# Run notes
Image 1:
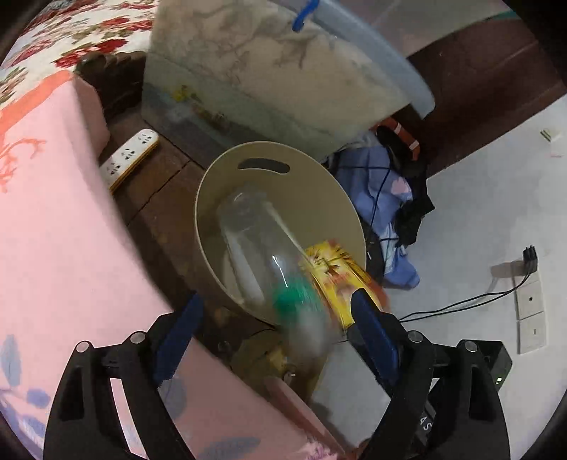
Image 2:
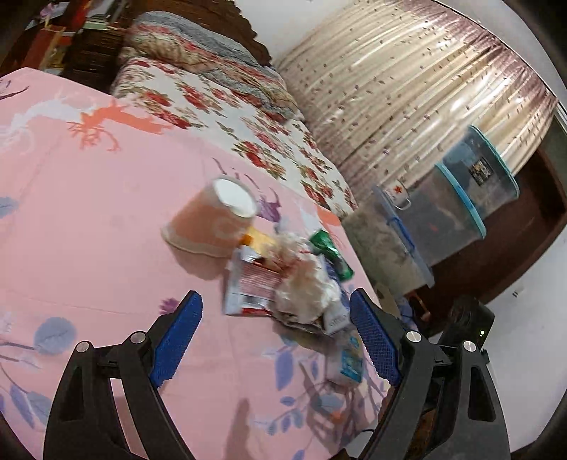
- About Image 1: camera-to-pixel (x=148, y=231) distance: 0.34 meters
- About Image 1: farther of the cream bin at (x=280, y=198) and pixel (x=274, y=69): the cream bin at (x=280, y=198)
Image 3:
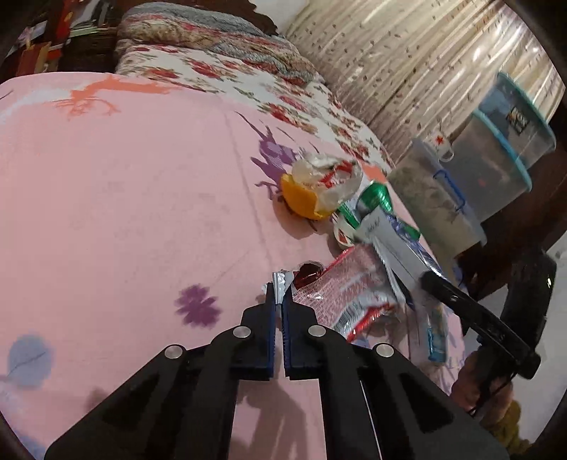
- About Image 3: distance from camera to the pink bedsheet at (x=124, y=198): 0.12 meters
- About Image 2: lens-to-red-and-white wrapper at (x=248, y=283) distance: 0.25 meters
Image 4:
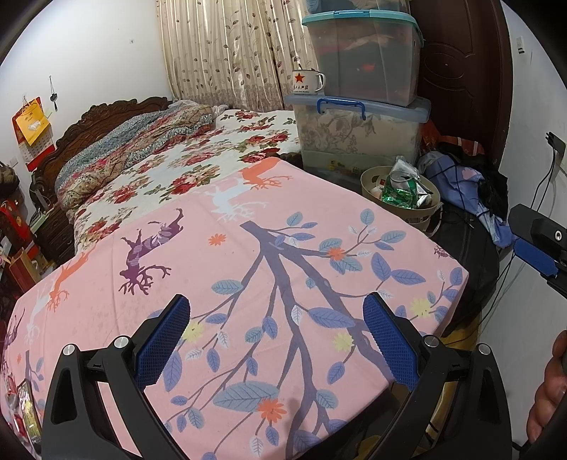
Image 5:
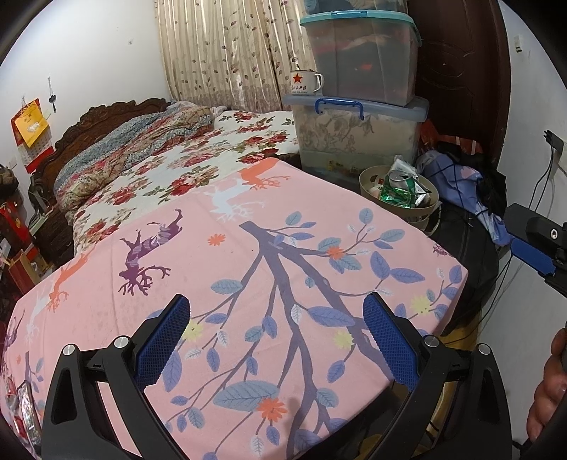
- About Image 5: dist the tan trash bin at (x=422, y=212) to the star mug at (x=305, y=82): 0.53 meters
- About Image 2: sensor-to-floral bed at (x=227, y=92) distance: 1.10 meters
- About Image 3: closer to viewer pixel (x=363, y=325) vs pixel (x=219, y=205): pixel (x=363, y=325)
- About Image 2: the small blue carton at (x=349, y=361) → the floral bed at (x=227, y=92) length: 1.42 meters
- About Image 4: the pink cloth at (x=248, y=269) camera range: 0.32 meters
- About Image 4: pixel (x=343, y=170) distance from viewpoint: 0.70 meters
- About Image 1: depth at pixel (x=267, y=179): 0.30 meters
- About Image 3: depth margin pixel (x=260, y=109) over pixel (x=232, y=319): 0.45 meters
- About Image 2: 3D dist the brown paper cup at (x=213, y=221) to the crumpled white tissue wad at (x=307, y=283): 0.12 meters
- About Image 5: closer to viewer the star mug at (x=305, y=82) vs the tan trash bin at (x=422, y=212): the tan trash bin
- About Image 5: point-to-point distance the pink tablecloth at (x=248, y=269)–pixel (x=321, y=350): 0.16 meters
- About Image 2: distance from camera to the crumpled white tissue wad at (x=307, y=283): 0.24 meters
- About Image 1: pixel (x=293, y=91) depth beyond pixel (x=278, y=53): 0.04 meters
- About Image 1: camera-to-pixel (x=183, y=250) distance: 0.36 meters
